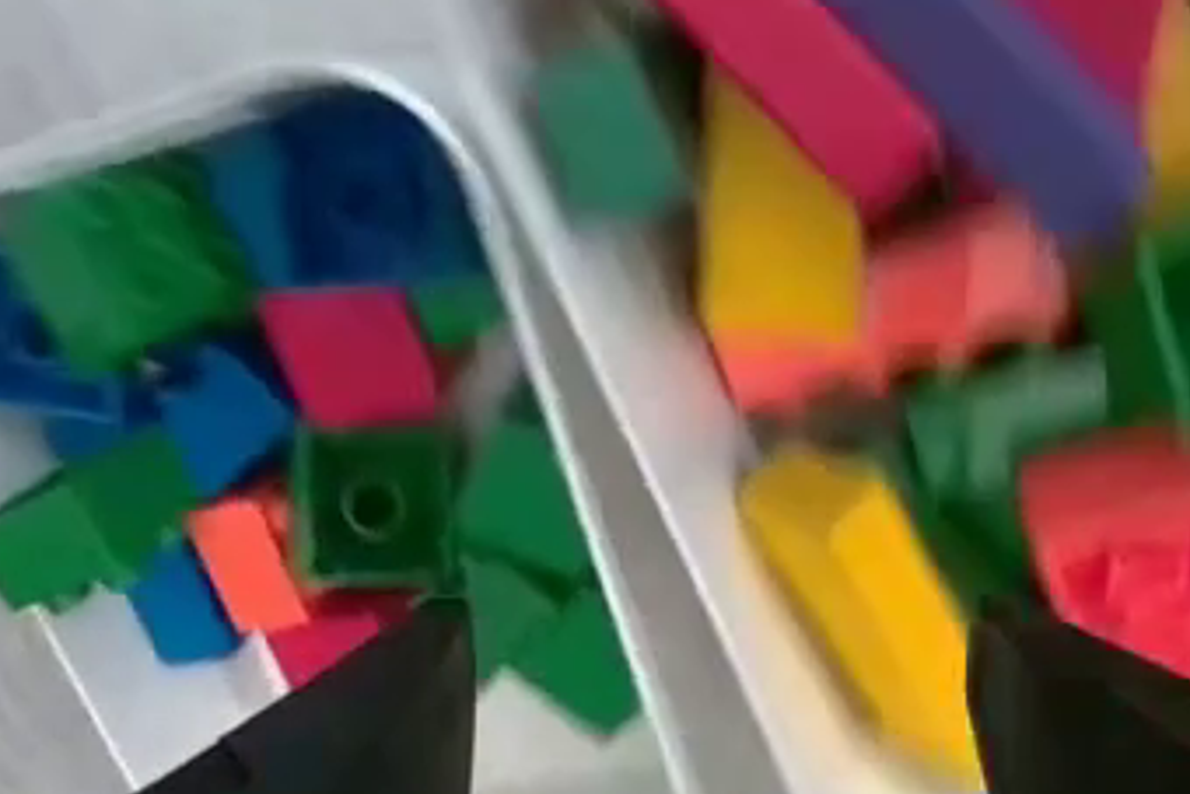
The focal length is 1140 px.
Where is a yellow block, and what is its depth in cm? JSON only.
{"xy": [824, 515], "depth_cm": 19.1}
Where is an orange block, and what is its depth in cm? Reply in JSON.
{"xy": [1135, 501], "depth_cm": 18.9}
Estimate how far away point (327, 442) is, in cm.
23.7
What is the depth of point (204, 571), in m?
0.259
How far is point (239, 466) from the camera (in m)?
0.242
